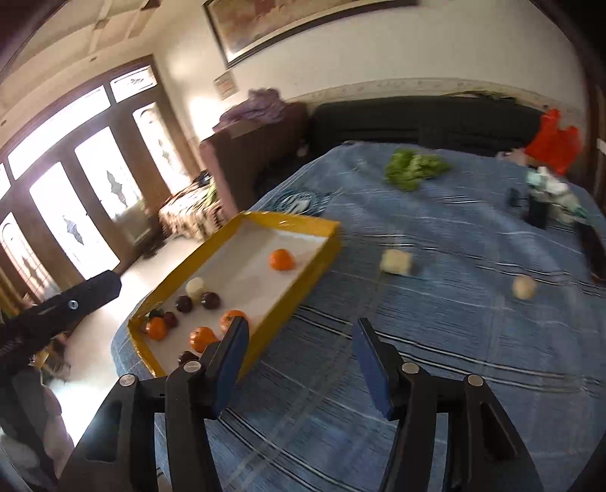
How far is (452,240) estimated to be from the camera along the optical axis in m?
0.283

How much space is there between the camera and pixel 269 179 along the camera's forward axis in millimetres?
1392

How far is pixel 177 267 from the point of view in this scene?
36.7 cm

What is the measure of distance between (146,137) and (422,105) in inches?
121.67

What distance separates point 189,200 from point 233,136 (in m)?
1.108

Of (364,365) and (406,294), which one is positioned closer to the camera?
(364,365)

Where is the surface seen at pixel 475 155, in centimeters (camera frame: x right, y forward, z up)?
(47.1, 44.0, 28.3)

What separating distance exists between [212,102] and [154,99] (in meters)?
1.021

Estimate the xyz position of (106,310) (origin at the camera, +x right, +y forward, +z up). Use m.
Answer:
(-2.131, 1.863, -0.547)

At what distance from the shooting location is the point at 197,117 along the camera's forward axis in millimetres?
2383

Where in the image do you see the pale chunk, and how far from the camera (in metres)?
(396, 262), 0.267 metres

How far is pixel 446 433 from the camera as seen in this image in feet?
0.417

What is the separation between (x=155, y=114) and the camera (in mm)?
2224

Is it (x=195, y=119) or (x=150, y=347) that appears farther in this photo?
(x=195, y=119)

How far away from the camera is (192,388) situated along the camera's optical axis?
0.205 feet

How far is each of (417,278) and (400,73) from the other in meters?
1.616

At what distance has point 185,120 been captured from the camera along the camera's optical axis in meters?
2.531

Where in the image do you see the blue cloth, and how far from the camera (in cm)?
(436, 341), 19.8 cm

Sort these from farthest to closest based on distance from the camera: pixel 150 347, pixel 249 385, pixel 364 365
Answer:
pixel 150 347 > pixel 249 385 > pixel 364 365
